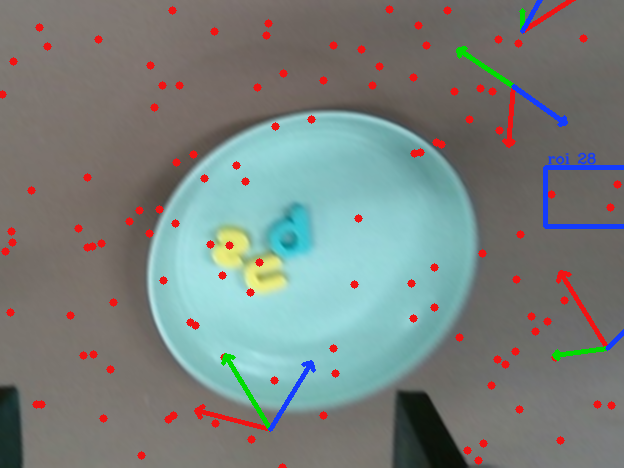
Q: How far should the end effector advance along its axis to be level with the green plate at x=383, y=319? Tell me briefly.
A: About 24.8 centimetres along the axis.
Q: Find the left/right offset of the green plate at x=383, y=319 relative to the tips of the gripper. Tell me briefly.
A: It comes to 9.7 centimetres to the right.
